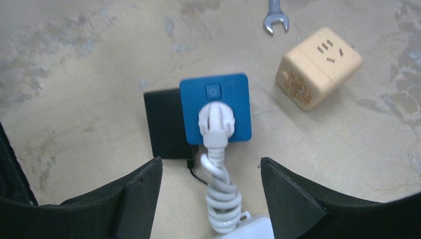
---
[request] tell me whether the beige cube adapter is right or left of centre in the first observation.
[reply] right
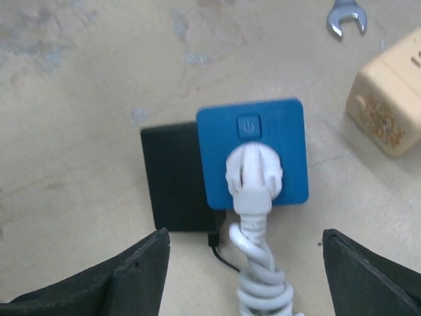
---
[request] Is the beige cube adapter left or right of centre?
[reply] right
